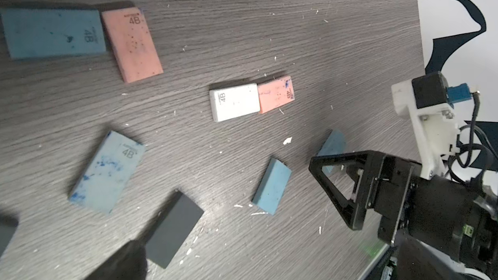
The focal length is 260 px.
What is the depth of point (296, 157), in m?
0.29
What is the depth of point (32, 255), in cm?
15.0
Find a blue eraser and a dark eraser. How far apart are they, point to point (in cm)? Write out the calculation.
Blue eraser: at (43, 33), depth ≈ 14.6 cm
Dark eraser: at (174, 227), depth ≈ 19.4 cm
Offset in the image plane ≈ 13.4 cm
Depth offset = 19.4 − 14.6 = 4.8 cm
Straight-line distance = √(offset in the image plane² + depth offset²) = √(13.4² + 4.8²) = 14.2 cm
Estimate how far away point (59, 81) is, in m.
0.16
